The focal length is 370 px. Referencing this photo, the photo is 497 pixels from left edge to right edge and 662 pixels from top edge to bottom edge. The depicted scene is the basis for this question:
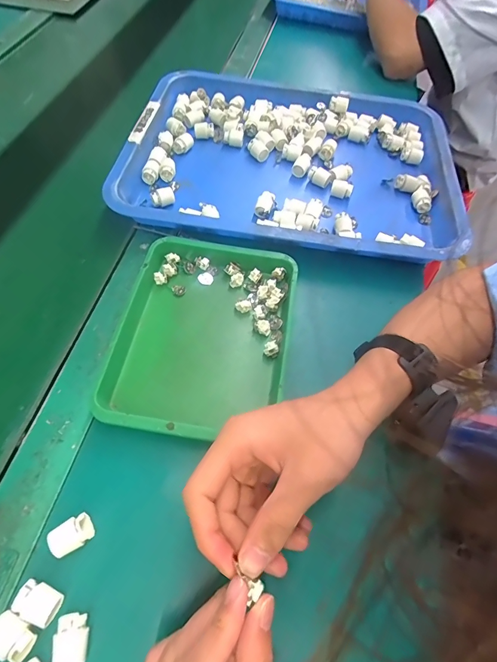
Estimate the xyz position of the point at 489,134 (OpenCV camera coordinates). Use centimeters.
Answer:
(50.5, -41.2, 77.0)

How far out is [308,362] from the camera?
36.1cm

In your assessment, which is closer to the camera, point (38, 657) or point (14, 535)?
point (38, 657)

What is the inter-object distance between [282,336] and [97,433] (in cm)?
19.4

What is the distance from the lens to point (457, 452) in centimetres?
46.7

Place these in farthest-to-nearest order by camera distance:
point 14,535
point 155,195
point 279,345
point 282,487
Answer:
1. point 155,195
2. point 279,345
3. point 14,535
4. point 282,487

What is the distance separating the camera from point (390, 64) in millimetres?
694

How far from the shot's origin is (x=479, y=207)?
1045 millimetres

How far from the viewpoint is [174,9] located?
3.884ft

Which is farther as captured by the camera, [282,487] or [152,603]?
[152,603]

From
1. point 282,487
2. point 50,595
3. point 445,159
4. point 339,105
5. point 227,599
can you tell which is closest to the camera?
point 227,599

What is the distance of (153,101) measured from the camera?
0.511 m

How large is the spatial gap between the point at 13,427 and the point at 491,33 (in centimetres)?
84.7

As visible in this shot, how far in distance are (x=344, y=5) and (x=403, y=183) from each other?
55.6 centimetres

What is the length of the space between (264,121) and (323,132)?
0.088 metres

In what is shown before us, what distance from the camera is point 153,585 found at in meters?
0.279

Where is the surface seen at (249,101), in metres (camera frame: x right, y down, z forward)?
(0.001, -0.357, 0.569)

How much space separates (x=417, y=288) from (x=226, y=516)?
1.093 feet

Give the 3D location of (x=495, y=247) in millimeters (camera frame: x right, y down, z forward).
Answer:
(826, -279, 1229)

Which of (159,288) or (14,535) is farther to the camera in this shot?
(159,288)

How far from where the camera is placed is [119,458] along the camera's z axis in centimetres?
31.8

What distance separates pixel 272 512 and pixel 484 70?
80.6cm

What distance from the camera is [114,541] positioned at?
288mm
